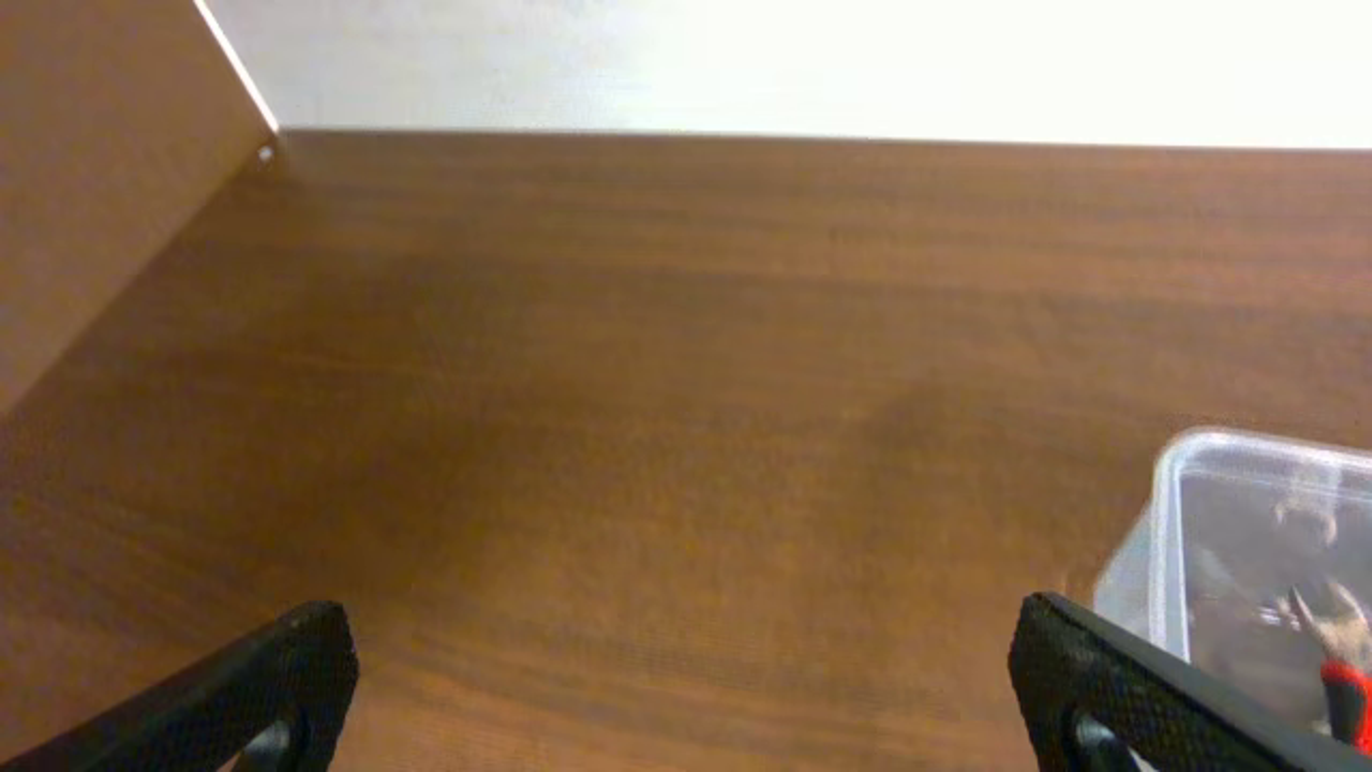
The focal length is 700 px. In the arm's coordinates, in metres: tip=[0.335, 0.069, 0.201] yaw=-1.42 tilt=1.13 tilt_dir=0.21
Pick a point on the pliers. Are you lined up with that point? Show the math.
Pliers: pixel (1336, 635)
Where the gripper would land, going straight down: below the picture
Error right in the picture ≈ 0.199 m
Error up in the picture ≈ 0.047 m
Picture right, in the arm's axes = (cos(yaw), sin(yaw)) = (cos(-1.42), sin(-1.42)) = (0.150, -0.989)
Picture up, in the arm's axes = (-sin(yaw), cos(yaw)) = (0.989, 0.150)
Move = error right · picture right + error up · picture up = 0.199 · (0.150, -0.989) + 0.047 · (0.989, 0.150) = (0.076, -0.190) m
Target = tip + move = (0.335, 0.069) + (0.076, -0.190) = (0.411, -0.121) m
Distance to move = √(0.076² + (-0.190)²) = 0.205 m
Lined up (within 0.02 m)? 0.205 ≥ 0.02, so no
